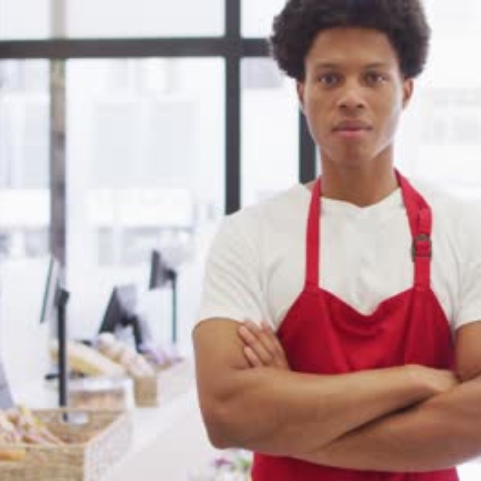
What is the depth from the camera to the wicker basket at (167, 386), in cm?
336.7
